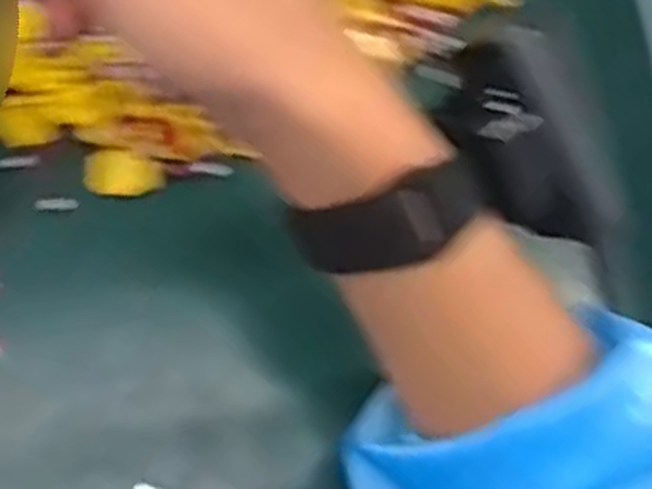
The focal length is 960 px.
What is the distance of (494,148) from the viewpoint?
0.28m

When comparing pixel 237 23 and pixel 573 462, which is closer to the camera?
pixel 237 23

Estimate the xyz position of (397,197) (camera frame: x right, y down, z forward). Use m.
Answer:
(0.020, -0.013, 0.277)

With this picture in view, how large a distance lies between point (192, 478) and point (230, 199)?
0.12m

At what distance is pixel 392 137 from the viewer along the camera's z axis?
0.28 metres

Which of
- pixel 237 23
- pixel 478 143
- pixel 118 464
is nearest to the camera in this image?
pixel 237 23

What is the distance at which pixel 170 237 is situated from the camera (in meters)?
0.41

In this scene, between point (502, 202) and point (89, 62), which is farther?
point (89, 62)

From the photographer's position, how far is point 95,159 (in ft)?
1.34

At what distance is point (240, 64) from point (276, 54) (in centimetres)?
1.0

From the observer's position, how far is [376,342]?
335 millimetres

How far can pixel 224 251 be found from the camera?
0.41m

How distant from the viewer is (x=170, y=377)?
40.3 centimetres

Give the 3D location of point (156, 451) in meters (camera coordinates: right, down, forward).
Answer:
(-0.071, 0.087, 0.394)

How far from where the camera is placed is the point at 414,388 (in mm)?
334

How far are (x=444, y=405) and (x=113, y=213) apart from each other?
0.17 metres

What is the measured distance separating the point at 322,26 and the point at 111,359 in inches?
7.89

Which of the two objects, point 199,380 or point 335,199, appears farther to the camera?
point 199,380

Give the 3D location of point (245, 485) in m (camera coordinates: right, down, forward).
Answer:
(-0.033, 0.100, 0.392)

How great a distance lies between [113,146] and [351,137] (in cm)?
16.6

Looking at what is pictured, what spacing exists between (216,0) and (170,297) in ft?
0.62

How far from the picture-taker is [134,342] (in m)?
0.41

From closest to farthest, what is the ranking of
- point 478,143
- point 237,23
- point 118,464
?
point 237,23 → point 478,143 → point 118,464
